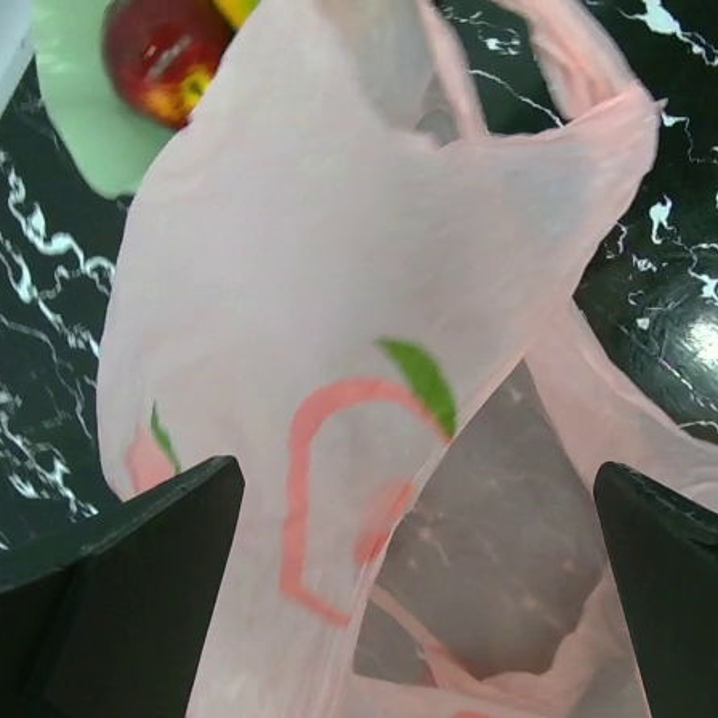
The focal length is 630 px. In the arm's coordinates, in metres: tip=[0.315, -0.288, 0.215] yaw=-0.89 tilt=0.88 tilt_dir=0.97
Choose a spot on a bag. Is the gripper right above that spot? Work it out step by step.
Bag: pixel (281, 289)
Going straight down, the gripper lands at: (542, 414)
Error right in the picture ≈ -0.061 m
Error up in the picture ≈ 0.050 m
Picture right, in the arm's axes = (cos(yaw), sin(yaw)) = (cos(-0.89), sin(-0.89)) = (0.629, -0.777)
Picture up, in the arm's axes = (-sin(yaw), cos(yaw)) = (0.777, 0.629)
Move = error right × picture right + error up × picture up = -0.061 × (0.629, -0.777) + 0.050 × (0.777, 0.629) = (0.000, 0.079) m
Goal = tip + move = (0.315, -0.288) + (0.000, 0.079) = (0.315, -0.209) m
Distance to move = √(0.000² + 0.079²) = 0.079 m
Lined up (within 0.02 m)? 0.079 ≥ 0.02, so no
